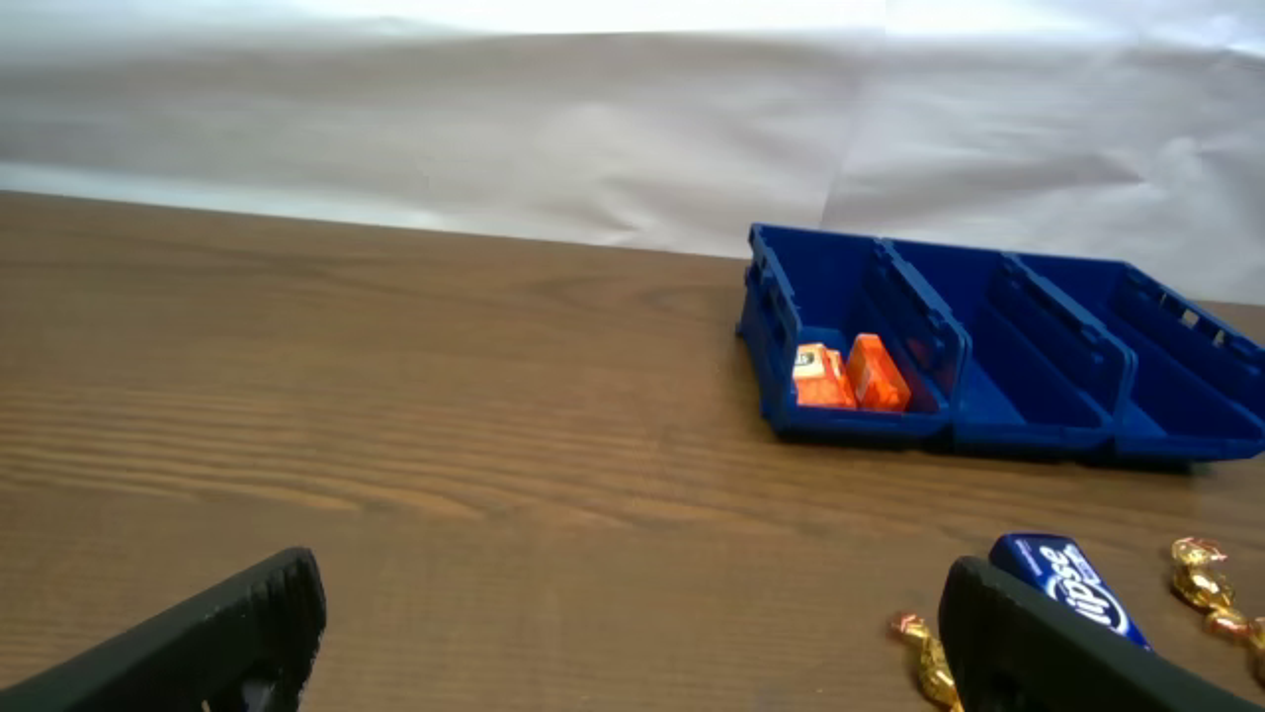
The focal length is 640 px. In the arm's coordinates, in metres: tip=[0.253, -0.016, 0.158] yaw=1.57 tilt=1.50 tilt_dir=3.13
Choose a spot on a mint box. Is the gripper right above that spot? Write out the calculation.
Mint box: pixel (1070, 586)
Going straight down, the gripper lands: below the image
Error right in the image ≈ 0.214 m
Error up in the image ≈ 0.144 m
Image right, in the arm's axes = (cos(yaw), sin(yaw)) = (cos(1.57), sin(1.57)) = (0.001, 1.000)
Image up, in the arm's axes = (-sin(yaw), cos(yaw)) = (-1.000, 0.001)
Move = error right × image right + error up × image up = 0.214 × (0.001, 1.000) + 0.144 × (-1.000, 0.001) = (-0.144, 0.214) m
New position = tip + move = (0.253, -0.016) + (-0.144, 0.214) = (0.109, 0.198) m
Length of the move = √((-0.144)² + 0.214²) = 0.258 m
Lined up (within 0.02 m)? 0.258 ≥ 0.02, so no
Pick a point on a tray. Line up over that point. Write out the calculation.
Tray: pixel (1028, 404)
Going straight down, the gripper lands: below the image
Error right in the image ≈ 0.277 m
Error up in the image ≈ 0.309 m
Image right, in the arm's axes = (cos(yaw), sin(yaw)) = (cos(1.57), sin(1.57)) = (0.001, 1.000)
Image up, in the arm's axes = (-sin(yaw), cos(yaw)) = (-1.000, 0.001)
Move = error right × image right + error up × image up = 0.277 × (0.001, 1.000) + 0.309 × (-1.000, 0.001) = (-0.309, 0.277) m
New position = tip + move = (0.253, -0.016) + (-0.309, 0.277) = (-0.056, 0.261) m
Length of the move = √((-0.309)² + 0.277²) = 0.415 m
Lined up already (within 0.02 m)? 0.415 ≥ 0.02, so no
